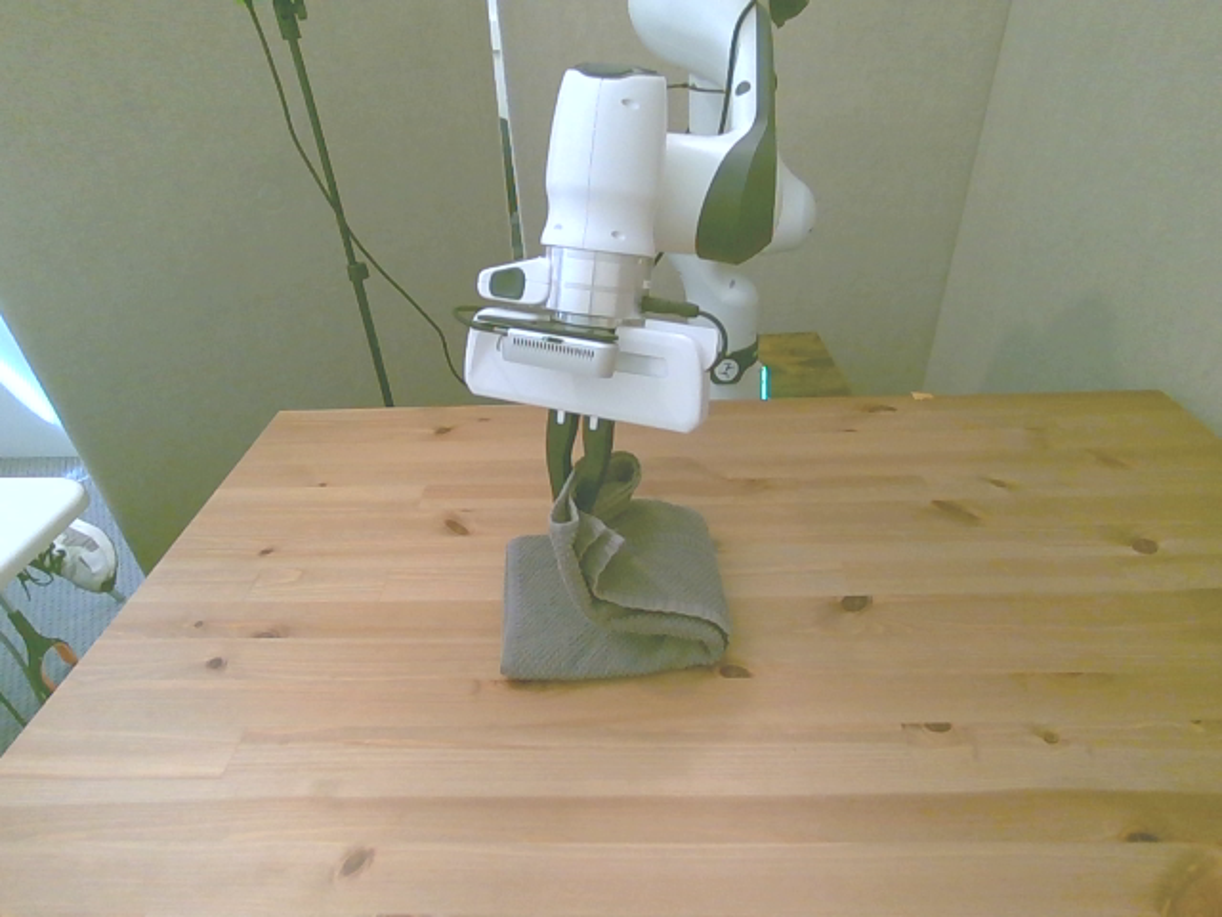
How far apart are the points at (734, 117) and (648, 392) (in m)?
0.252
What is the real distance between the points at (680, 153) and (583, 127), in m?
0.106
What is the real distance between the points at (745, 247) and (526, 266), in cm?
17.9
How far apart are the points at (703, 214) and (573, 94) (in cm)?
13.6
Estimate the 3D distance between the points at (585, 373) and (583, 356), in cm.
1.3
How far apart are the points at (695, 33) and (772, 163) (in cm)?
17.6
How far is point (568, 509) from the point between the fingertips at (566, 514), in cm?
1.6
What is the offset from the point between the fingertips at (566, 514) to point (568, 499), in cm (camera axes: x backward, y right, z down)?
1.7, 0.3, -1.4
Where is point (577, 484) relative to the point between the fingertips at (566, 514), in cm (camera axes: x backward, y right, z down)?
2.3, 1.1, -2.7
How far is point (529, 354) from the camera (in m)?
0.590
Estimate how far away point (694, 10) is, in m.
0.653
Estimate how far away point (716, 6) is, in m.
0.644
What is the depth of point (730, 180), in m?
0.571
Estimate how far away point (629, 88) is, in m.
0.503
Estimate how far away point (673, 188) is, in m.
0.582
